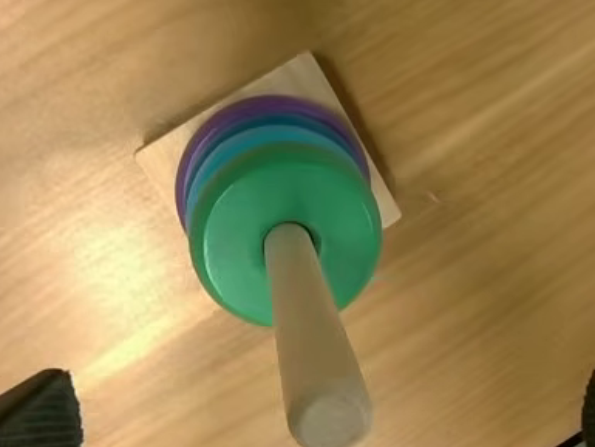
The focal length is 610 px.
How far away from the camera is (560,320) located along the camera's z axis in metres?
0.31

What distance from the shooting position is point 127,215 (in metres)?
0.27

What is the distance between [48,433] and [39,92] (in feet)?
0.69

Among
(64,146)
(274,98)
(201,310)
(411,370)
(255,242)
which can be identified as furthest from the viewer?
(411,370)

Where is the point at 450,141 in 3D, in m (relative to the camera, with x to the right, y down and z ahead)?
(0.072, -0.038, 0.279)

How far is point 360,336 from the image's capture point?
302 millimetres

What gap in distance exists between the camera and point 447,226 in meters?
0.29

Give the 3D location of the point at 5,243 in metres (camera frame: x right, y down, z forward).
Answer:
(-0.128, 0.009, 0.271)

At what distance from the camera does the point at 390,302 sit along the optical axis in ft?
0.98

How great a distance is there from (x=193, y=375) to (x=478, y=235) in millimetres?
154

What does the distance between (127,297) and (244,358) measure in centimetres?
6.3

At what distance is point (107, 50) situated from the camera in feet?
0.83

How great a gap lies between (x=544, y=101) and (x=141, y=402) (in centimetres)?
24.2

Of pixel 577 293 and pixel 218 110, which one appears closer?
pixel 218 110

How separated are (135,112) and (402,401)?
195mm

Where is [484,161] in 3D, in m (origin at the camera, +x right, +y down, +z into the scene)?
(0.089, -0.029, 0.283)

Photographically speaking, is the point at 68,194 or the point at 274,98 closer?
the point at 274,98

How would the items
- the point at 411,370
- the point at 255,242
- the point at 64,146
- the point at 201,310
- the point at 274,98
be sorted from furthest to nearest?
the point at 411,370 > the point at 201,310 > the point at 64,146 > the point at 274,98 > the point at 255,242

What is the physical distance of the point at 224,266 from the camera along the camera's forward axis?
178 mm

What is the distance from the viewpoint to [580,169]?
0.950 feet

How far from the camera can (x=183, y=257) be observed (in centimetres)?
28.1

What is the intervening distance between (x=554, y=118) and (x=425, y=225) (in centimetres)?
8.0
